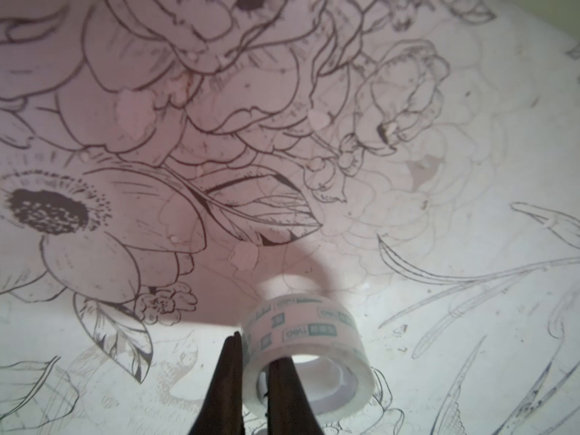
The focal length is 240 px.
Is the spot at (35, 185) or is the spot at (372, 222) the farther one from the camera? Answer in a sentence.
The spot at (372, 222) is further.
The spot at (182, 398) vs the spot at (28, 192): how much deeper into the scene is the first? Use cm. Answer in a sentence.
Depth difference is 5.1 centimeters.
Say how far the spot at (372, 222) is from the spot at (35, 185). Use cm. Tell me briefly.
Straight line: 11.5 centimeters.
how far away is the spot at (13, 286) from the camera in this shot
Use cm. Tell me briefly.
About 7.5 centimeters.
